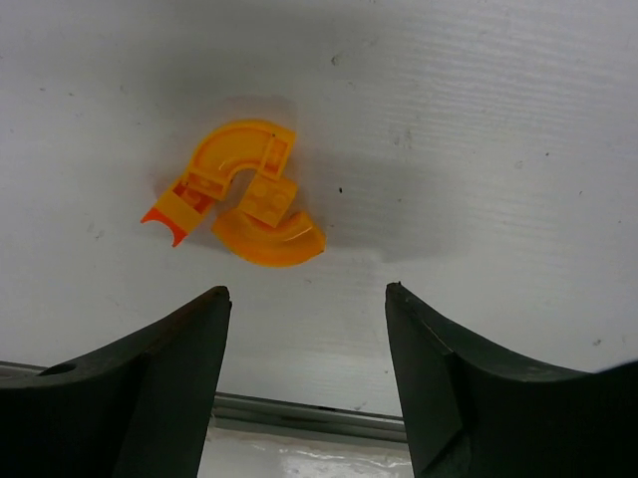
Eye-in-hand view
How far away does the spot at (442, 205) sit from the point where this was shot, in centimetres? Looks like 14.8 centimetres.
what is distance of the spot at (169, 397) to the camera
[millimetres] About 91 millimetres from the camera.
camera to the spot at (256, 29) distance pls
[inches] It's 4.7 inches away.
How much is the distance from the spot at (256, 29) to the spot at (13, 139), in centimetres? 10.2 centimetres
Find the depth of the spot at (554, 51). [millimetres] Depth: 118 millimetres.
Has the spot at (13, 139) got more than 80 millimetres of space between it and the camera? yes
